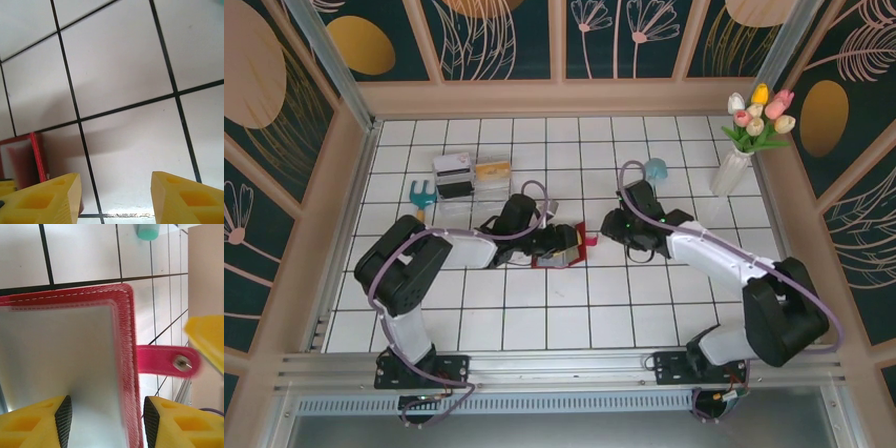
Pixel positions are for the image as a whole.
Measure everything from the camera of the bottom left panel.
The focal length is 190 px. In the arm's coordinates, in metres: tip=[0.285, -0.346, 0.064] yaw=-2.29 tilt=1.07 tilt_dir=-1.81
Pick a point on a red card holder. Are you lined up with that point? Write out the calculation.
Red card holder: at (54, 359)
Where the gripper would land, going straight down: (107, 404)
Error right in the image ≈ -0.017 m
Error up in the image ≈ 0.024 m
Image right, in the arm's axes = (cos(yaw), sin(yaw)) = (cos(-2.29), sin(-2.29)) = (-0.659, -0.752)
Image up, in the arm's axes = (-sin(yaw), cos(yaw)) = (0.752, -0.659)
Move = error right · image right + error up · image up = -0.017 · (-0.659, -0.752) + 0.024 · (0.752, -0.659) = (0.029, -0.003) m
Goal = tip + move = (0.285, -0.346) + (0.029, -0.003) = (0.314, -0.349) m
Length of the move = √(0.029² + (-0.003)²) = 0.029 m
Lined up (within 0.02 m)? 0.029 ≥ 0.02, so no
